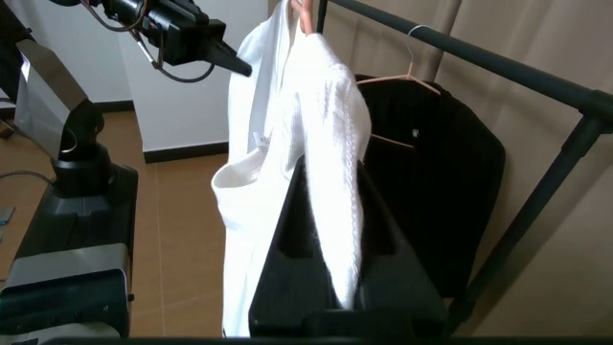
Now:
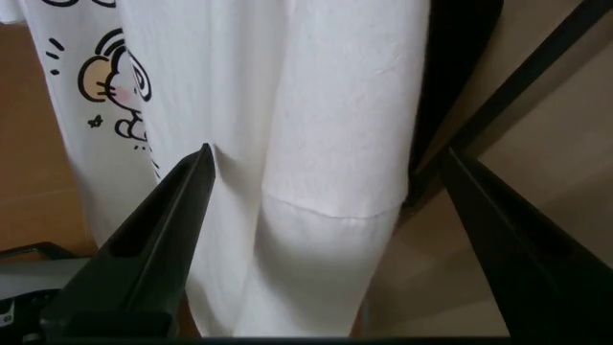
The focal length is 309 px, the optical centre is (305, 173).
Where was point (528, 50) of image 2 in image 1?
[537, 181]
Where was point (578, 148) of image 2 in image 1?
[609, 261]
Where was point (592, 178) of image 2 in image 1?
out of view
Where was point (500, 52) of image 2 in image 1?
[515, 182]
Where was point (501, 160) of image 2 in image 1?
[545, 272]
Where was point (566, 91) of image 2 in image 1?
[579, 213]
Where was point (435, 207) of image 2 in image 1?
[496, 319]
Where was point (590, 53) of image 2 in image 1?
[586, 184]
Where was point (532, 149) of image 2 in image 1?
[568, 261]
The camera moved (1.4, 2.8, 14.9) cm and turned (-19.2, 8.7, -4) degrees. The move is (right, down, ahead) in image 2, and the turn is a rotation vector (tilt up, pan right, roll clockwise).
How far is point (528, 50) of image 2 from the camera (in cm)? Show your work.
Match in image 1: (537, 181)
Lens distortion: small
Without the rotation = (537, 181) rotated by (19.2, -8.7, 4) degrees = (480, 93)
Shift in x = 480 − 528 = -48 px
Pixels from centre = 480 − 305 = 175 px
Depth = (focal length × move right − pixels from centre × move ahead) ÷ shift = (309 × 1.4 − 175 × 14.9) ÷ (-48) = (432.6 − 2607.5) ÷ (-48) = -2174.9 ÷ (-48) = 45.3 cm
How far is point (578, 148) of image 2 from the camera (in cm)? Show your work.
Match in image 1: (609, 261)
Lens distortion: small
Without the rotation = (609, 261) rotated by (19.2, -8.7, 4) degrees = (516, 167)
Shift in x = 516 − 578 = -62 px
Pixels from centre = 516 − 305 = 211 px
Depth = (focal length × move right − pixels from centre × move ahead) ÷ shift = (309 × 1.4 − 211 × 14.9) ÷ (-62) = (432.6 − 3143.9) ÷ (-62) = -2711.3 ÷ (-62) = 43.7 cm
